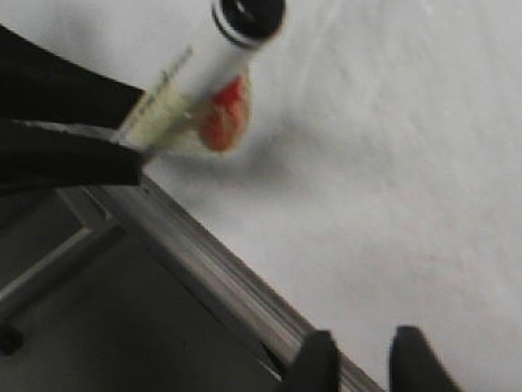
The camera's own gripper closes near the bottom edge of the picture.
Along its own axes, the gripper should go toward the marker at column 249, row 8 by 1.0 inches to the left and 2.3 inches up.
From where the picture was taken, the marker at column 249, row 8 is about 5.8 inches away.
